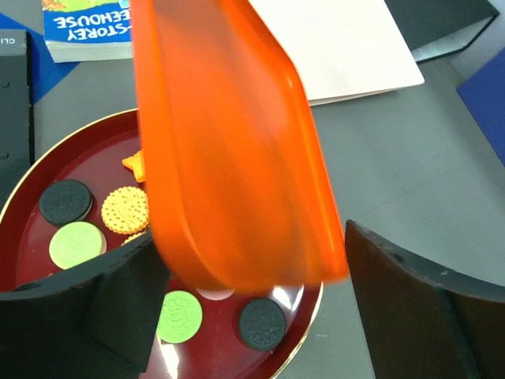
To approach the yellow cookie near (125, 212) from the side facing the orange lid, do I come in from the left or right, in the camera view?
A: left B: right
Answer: B
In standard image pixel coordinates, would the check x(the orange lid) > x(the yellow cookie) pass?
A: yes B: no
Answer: A
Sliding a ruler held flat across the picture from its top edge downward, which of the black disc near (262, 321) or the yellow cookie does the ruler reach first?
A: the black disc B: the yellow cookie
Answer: B
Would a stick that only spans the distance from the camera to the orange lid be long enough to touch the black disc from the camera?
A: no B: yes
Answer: A
